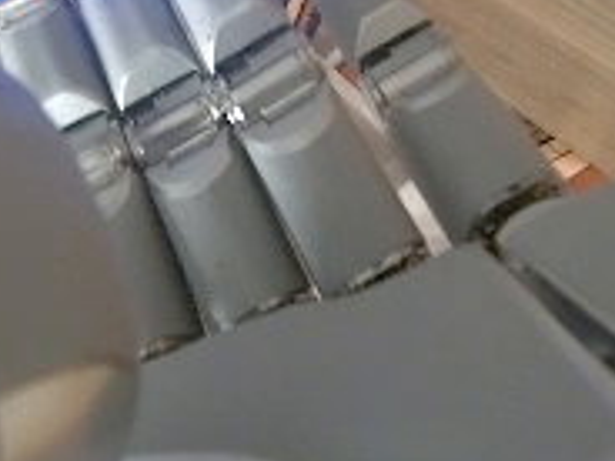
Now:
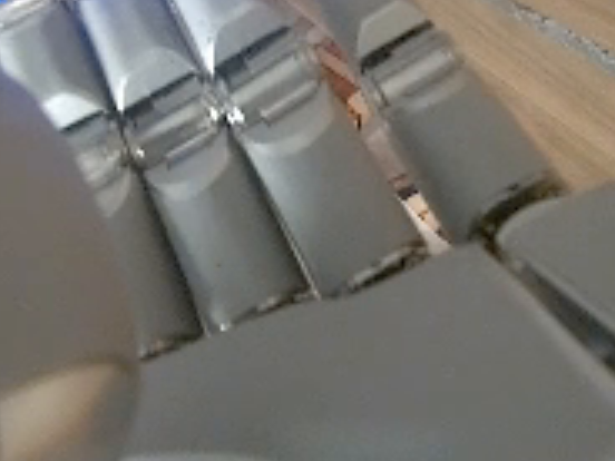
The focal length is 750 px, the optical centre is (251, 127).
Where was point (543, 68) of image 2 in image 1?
out of view
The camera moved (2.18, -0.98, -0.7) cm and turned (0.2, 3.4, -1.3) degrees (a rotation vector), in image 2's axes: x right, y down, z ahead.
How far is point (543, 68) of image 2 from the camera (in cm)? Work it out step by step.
In image 1: out of view, so can't triangulate
Estimated depth ≈ 48.5 cm
